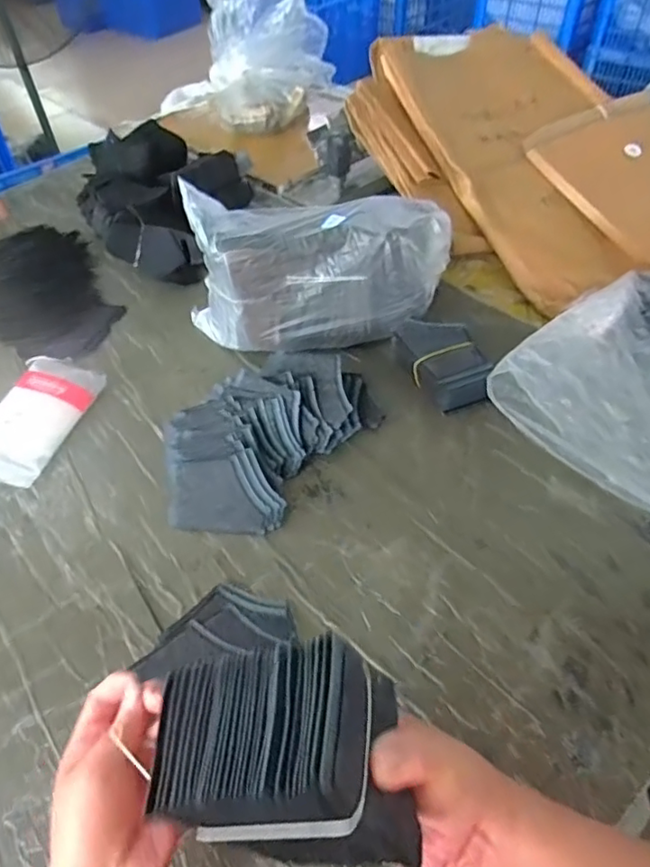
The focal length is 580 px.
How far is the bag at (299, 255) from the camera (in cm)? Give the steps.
Edge pixels: (185, 214), (452, 236)
Physical span: about 32.1 cm
Span in the image = sqrt((452 - 185)^2 + (236 - 214)^2) = 268 px
Depth = focal length * physical span / span in the image = 580 * 32.1 / 268 = 69.5 cm
